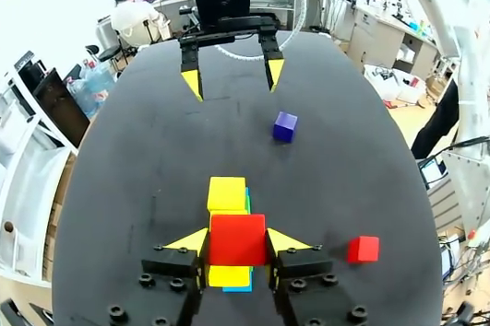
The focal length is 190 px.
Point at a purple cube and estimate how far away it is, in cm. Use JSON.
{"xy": [284, 128], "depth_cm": 28.0}
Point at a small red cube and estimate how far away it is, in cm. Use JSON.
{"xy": [364, 248], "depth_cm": 17.5}
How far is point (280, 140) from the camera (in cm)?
30.2
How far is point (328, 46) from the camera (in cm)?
49.3
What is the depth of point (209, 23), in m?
0.214
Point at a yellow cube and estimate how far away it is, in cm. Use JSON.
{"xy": [226, 195], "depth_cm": 16.1}
